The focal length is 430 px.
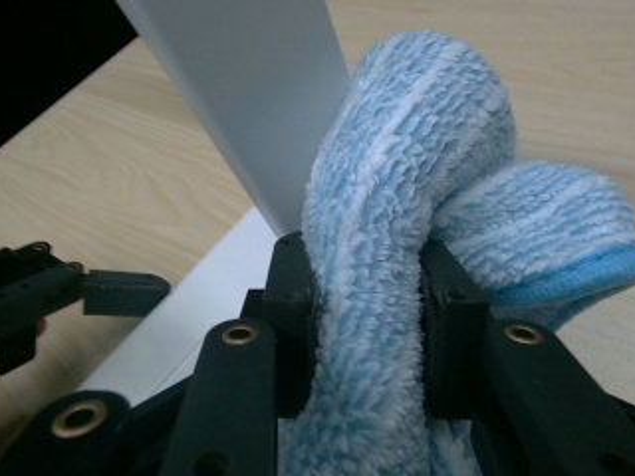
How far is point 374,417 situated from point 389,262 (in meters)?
0.026

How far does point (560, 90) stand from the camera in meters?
0.243

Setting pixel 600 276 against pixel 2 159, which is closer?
pixel 600 276

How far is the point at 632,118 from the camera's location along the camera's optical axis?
0.707ft

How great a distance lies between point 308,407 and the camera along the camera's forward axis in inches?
2.95

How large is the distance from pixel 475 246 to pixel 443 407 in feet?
0.116

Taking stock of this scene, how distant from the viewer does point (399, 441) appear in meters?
0.070

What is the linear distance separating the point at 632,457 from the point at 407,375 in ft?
0.108

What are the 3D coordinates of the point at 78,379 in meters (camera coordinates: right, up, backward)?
(-0.126, -0.075, -0.226)

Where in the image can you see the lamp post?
(243, 100)

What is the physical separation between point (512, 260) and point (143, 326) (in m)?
0.184

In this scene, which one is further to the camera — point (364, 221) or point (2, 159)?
point (2, 159)

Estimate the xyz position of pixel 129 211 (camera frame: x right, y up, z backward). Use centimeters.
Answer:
(-13.2, 1.9, -30.2)

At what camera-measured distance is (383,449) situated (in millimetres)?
70

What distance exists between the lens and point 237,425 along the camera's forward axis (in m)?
0.051

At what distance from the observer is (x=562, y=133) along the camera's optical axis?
0.224m

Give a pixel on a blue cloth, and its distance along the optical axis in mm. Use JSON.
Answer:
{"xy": [413, 199], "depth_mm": 79}

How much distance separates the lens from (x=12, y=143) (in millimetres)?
440

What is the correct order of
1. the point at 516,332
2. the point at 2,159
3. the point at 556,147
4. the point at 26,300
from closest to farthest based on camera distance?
the point at 516,332, the point at 26,300, the point at 556,147, the point at 2,159
